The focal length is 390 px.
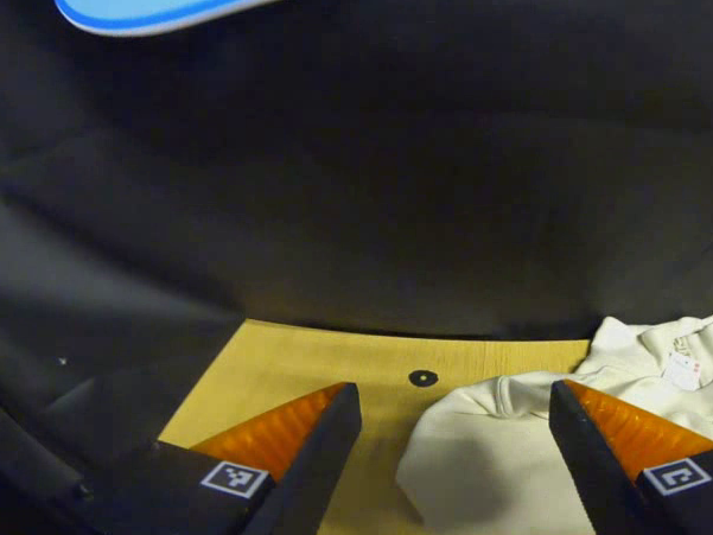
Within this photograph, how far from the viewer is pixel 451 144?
16.8 cm

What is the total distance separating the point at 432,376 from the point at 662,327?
0.231m

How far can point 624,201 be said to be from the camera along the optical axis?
167 mm

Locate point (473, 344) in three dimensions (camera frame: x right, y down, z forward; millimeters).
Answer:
(113, 90, 360)

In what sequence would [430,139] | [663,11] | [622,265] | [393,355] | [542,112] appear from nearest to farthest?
[663,11] → [542,112] → [430,139] → [622,265] → [393,355]

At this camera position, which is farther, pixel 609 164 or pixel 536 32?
pixel 609 164

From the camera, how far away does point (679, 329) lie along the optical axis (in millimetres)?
266

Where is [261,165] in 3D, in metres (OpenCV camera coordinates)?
(-0.057, -0.064, 0.207)

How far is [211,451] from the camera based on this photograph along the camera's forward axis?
97mm

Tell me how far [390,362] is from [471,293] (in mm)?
133

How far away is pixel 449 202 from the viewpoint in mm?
201

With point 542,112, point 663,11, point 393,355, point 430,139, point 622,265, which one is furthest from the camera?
point 393,355

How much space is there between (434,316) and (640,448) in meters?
0.246

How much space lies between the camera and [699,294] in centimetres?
22.8

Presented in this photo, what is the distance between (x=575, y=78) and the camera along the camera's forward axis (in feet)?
0.388

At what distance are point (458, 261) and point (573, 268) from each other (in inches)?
3.21

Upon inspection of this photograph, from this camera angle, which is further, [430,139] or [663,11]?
[430,139]

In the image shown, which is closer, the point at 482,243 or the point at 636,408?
the point at 636,408

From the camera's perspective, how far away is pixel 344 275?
0.290 meters

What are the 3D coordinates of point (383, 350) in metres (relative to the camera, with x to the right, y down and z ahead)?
(0.025, 0.096, 0.379)

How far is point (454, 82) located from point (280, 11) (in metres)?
0.087

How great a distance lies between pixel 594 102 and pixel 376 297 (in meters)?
0.229

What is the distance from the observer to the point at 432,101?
0.494 feet
